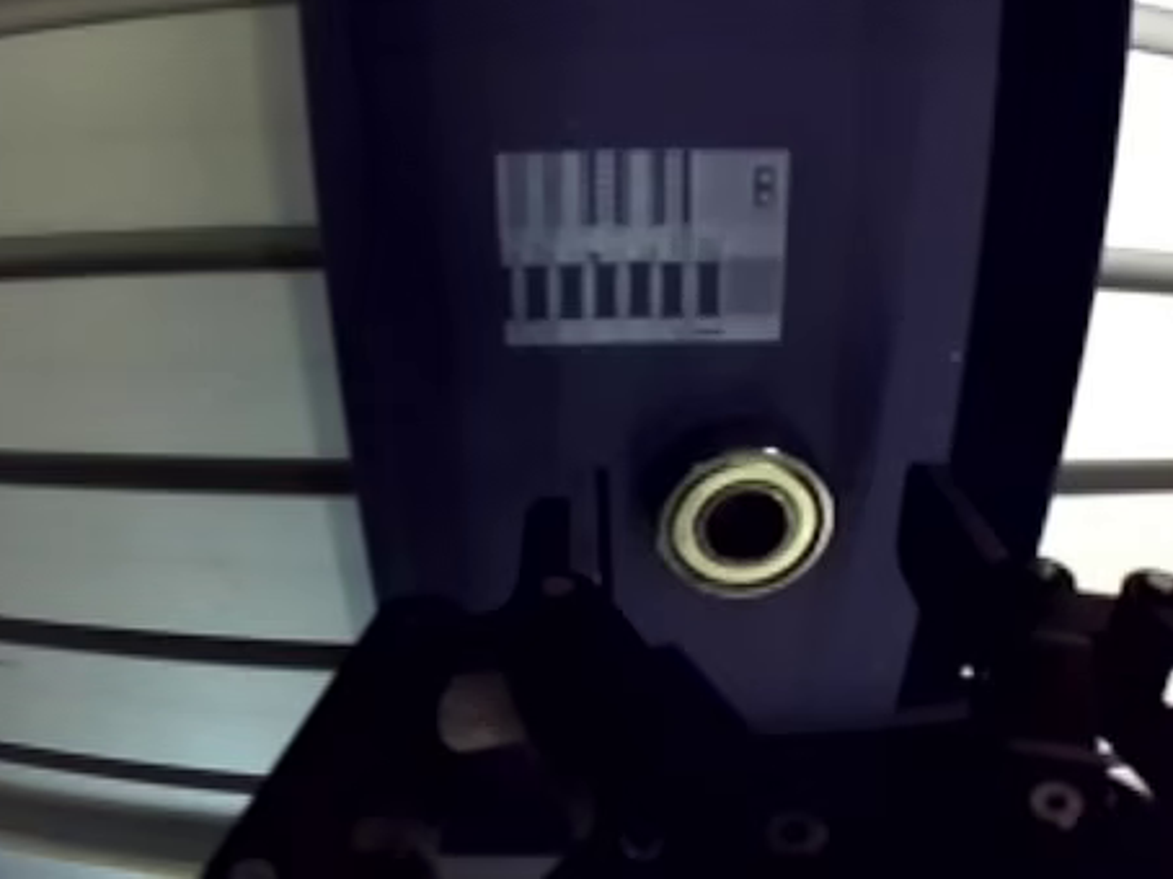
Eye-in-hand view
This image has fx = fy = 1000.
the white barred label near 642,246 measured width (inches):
1.4
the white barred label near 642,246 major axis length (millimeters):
50
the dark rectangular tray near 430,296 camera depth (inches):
6.8
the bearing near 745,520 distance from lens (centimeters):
19.1
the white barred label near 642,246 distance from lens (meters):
0.171
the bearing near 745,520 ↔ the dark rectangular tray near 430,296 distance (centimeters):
7.4
